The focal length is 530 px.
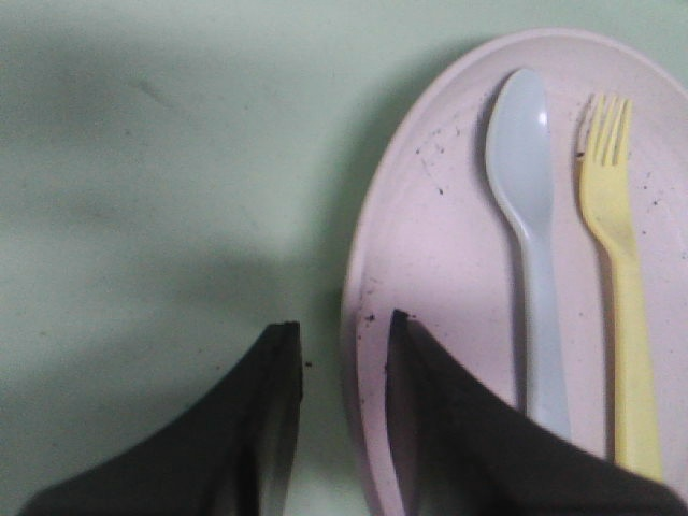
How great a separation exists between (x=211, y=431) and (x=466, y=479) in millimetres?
35

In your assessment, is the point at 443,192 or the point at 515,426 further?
the point at 443,192

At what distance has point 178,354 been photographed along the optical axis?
0.419 feet

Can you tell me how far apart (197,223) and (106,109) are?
0.112ft

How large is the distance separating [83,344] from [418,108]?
0.339 feet

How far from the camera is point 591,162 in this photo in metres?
0.198

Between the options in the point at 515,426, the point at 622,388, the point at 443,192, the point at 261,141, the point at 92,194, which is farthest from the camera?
the point at 622,388

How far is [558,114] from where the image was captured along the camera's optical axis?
0.630ft

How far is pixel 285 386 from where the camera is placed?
103mm

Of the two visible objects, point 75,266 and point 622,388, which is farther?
point 622,388

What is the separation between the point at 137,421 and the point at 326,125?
92 millimetres

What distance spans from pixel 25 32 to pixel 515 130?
14.0 cm

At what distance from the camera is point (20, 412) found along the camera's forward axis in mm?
112

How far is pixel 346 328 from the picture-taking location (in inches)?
5.13

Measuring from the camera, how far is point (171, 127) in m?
0.133

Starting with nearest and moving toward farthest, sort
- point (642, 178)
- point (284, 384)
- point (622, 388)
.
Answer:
point (284, 384) < point (622, 388) < point (642, 178)

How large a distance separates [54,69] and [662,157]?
21.3 cm

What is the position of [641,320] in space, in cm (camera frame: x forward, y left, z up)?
(19.6, -10.9, -3.2)

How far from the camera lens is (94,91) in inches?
4.97

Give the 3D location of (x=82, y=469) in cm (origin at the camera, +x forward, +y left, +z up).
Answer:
(11.5, 5.7, -5.1)

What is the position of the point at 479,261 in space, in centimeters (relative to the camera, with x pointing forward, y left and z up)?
(17.2, -4.4, -0.9)

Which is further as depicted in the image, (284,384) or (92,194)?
(92,194)

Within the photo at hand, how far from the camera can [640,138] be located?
0.681ft
